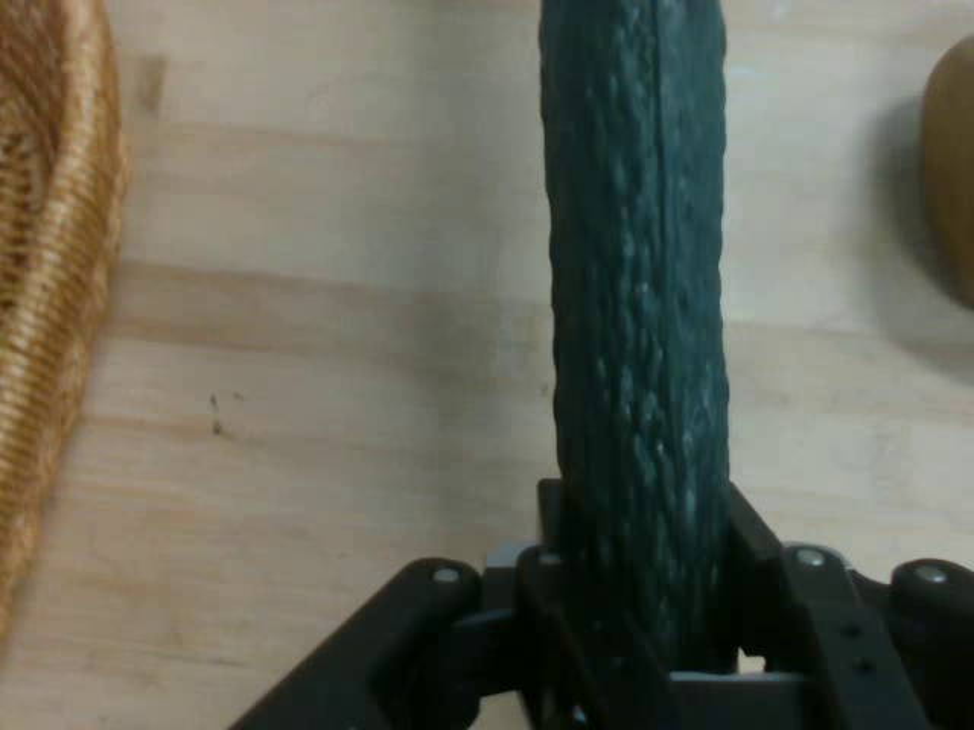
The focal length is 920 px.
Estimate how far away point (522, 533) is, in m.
0.249
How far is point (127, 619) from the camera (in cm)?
24.6
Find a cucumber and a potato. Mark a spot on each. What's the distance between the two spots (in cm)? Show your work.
Cucumber: pixel (636, 335), depth: about 14.2 cm
Potato: pixel (951, 168), depth: about 24.0 cm
Offset in the image plane: about 10.7 cm
Depth offset = 24.0 - 14.2 = 9.8 cm
Straight-line distance = sqrt(offset in the image plane^2 + depth offset^2) = sqrt(10.7^2 + 9.8^2) = 14.5 cm
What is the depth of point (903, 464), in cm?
25.0
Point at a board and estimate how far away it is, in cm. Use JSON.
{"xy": [337, 396], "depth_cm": 25.9}
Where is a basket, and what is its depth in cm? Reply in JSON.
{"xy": [47, 288], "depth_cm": 20.9}
